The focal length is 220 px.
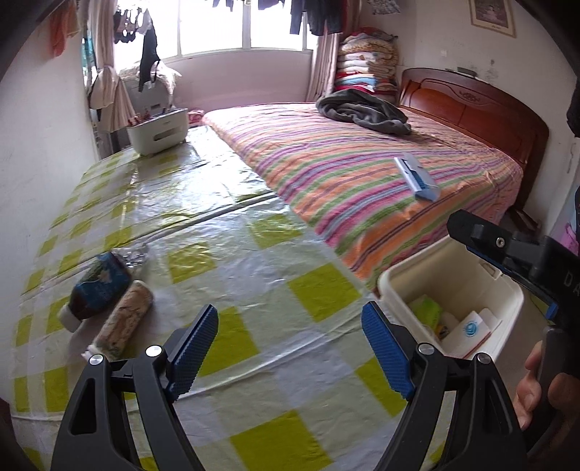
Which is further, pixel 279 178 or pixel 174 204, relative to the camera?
pixel 279 178

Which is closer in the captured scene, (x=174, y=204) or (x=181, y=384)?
(x=181, y=384)

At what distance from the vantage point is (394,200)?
1.117ft

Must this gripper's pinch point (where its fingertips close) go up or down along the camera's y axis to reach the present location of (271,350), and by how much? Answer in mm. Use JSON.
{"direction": "down", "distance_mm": 53}

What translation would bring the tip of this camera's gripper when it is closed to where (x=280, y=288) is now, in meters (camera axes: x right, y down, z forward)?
(-0.009, 0.008, 0.091)

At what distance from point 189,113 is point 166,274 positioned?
2249 mm

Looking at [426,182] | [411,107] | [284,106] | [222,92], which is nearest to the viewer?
[426,182]

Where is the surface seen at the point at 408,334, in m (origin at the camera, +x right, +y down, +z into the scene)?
(0.052, 0.039, 0.082)

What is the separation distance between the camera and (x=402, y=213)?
1.059ft

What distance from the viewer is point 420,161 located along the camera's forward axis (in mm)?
512

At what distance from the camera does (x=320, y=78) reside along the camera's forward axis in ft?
7.181

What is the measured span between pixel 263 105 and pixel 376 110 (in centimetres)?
70.5

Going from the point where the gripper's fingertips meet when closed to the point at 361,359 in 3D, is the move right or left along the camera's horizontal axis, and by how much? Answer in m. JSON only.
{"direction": "right", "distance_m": 0.061}

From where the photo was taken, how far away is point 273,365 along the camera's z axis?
163 mm

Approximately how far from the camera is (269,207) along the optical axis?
13.06 inches

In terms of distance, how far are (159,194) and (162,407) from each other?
42.4 cm

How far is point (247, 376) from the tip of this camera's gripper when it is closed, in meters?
0.081

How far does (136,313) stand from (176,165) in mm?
434

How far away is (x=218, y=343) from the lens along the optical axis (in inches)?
6.88

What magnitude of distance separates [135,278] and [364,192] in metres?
0.366

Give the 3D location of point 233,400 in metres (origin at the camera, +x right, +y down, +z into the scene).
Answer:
(-0.043, 0.119, 0.137)

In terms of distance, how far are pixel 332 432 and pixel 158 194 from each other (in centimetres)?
45.5

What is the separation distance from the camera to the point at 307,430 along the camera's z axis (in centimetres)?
12.1

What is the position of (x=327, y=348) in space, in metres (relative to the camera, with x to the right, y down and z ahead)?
(0.032, 0.087, 0.174)

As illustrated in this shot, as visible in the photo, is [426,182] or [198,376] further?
[426,182]

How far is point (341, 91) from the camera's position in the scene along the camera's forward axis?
0.847 m

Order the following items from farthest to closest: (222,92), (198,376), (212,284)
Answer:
(222,92)
(212,284)
(198,376)
